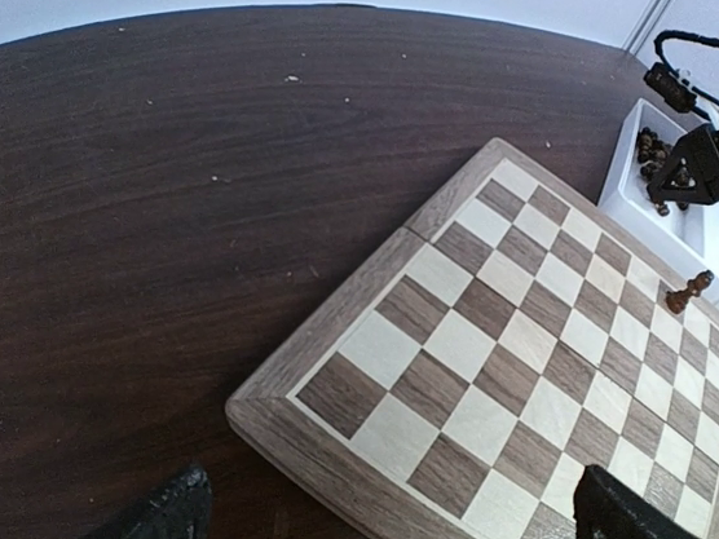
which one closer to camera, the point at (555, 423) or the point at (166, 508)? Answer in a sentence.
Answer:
Between the point at (166, 508) and the point at (555, 423), the nearer to the camera turns out to be the point at (166, 508).
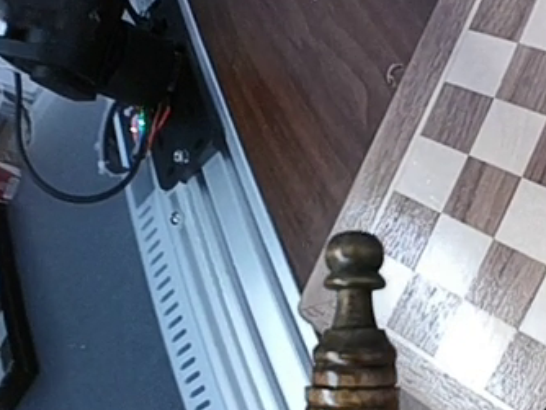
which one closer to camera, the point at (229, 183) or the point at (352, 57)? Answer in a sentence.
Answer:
Between the point at (352, 57) and the point at (229, 183), the nearer to the camera turns out to be the point at (352, 57).
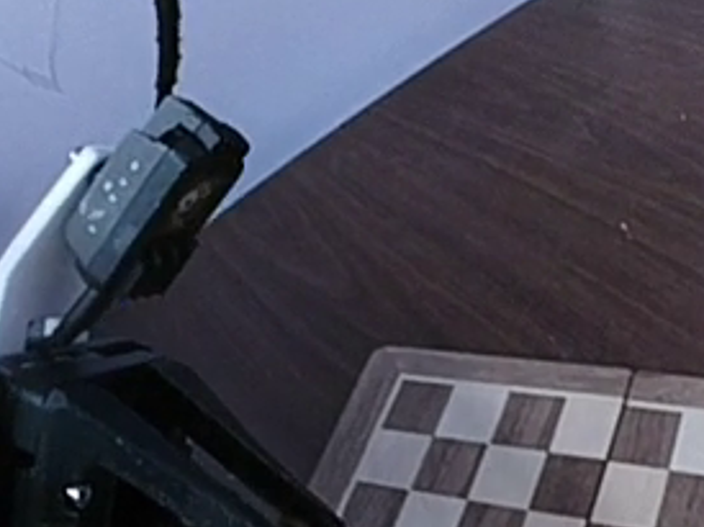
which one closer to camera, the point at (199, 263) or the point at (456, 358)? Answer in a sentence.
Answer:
Between the point at (456, 358) and the point at (199, 263), the nearer to the camera turns out to be the point at (456, 358).
